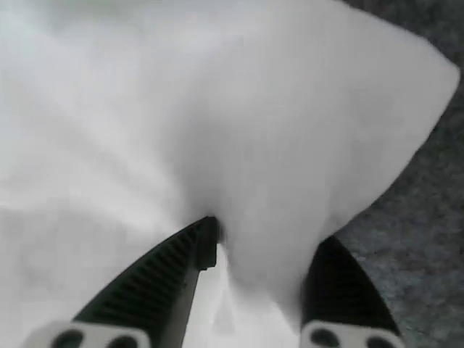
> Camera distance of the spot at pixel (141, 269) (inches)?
3.8 in
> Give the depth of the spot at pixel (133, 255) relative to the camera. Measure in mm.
135 mm
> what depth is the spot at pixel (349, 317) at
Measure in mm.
84 mm
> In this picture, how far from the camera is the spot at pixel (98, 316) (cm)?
8.0 cm
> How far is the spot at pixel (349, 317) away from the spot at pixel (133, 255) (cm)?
8.8 cm
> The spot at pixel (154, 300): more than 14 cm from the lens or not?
no
